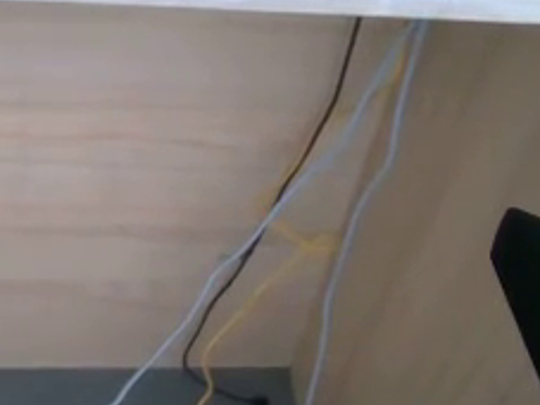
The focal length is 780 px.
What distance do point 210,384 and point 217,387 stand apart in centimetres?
1.2

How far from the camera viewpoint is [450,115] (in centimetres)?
79.2

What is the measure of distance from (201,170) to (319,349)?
1.073 ft

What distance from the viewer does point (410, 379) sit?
85.4 cm

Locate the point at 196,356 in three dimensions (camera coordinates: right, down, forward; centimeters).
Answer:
(-11.7, 24.2, 120.5)

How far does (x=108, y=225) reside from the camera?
3.276 feet

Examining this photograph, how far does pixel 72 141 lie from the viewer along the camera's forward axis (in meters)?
0.90

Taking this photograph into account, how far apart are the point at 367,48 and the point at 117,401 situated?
64.1 cm

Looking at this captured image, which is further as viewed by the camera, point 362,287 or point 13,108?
point 362,287

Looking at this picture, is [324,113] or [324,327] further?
[324,327]

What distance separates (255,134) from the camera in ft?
3.07

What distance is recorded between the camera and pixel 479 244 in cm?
73.6

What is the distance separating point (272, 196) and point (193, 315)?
0.25 metres

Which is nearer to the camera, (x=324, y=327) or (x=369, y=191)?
(x=369, y=191)

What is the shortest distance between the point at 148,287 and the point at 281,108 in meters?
0.34

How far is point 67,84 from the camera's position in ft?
2.79

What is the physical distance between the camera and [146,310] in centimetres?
112.2

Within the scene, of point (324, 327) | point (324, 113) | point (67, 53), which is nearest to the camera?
point (67, 53)

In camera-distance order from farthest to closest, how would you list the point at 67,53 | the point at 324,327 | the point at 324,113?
the point at 324,327, the point at 324,113, the point at 67,53

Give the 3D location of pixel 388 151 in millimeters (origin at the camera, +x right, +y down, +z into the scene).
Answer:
(129, -54, 917)

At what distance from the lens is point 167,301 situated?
3.660 ft

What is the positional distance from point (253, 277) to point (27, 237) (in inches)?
12.42

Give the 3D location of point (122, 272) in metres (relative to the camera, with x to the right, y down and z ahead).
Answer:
(-0.206, 0.099, 1.065)
